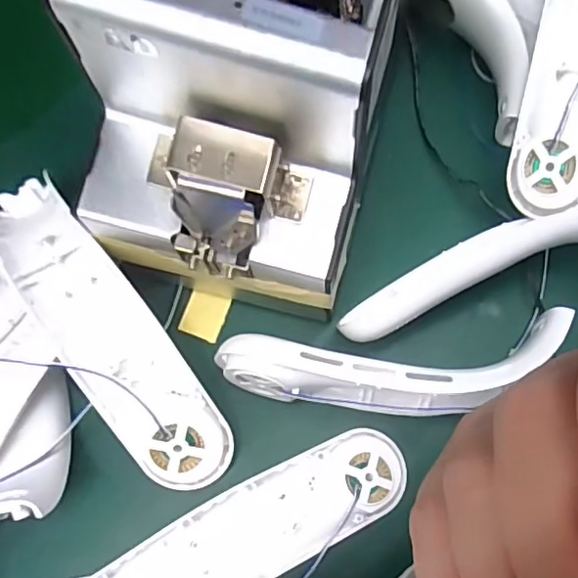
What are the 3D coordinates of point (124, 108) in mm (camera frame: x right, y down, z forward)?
(-74, -80, 317)

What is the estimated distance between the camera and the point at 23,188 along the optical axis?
0.364 m

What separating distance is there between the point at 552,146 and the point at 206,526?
28.7 centimetres

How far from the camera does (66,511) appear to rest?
13.21 inches

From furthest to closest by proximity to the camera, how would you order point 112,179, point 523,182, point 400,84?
1. point 400,84
2. point 523,182
3. point 112,179

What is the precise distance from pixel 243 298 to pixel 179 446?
10.0 cm

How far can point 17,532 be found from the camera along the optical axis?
0.332 metres

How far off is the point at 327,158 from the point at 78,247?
14.7 cm

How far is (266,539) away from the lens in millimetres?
287

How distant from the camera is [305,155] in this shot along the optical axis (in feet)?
0.987

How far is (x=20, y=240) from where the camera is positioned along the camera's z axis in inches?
13.35

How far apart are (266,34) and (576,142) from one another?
190 millimetres

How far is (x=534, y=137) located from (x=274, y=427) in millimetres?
226

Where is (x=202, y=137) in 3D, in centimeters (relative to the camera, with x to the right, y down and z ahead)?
(-3.4, -6.1, 28.3)

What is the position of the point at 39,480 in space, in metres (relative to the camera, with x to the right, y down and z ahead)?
(-0.122, 0.099, 0.292)

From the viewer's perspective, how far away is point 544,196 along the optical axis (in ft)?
1.092

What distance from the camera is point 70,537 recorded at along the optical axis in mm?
331

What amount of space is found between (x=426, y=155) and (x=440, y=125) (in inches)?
0.87

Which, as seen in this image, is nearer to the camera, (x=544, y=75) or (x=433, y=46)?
(x=544, y=75)

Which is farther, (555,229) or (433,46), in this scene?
(433,46)

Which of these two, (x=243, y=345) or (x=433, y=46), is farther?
(x=433, y=46)

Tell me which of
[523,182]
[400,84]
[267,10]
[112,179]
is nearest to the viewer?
[267,10]

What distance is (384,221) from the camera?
1.341ft
